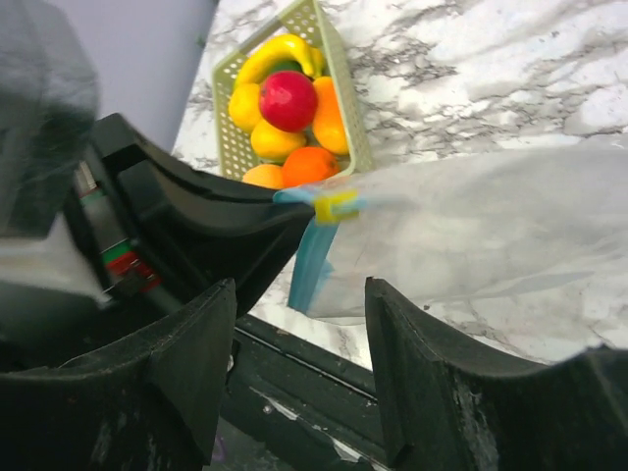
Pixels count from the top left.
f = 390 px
From the image, the width of the red apple is estimated at 7.2 centimeters.
Of the red apple and the basket, nearest the camera position is the red apple.
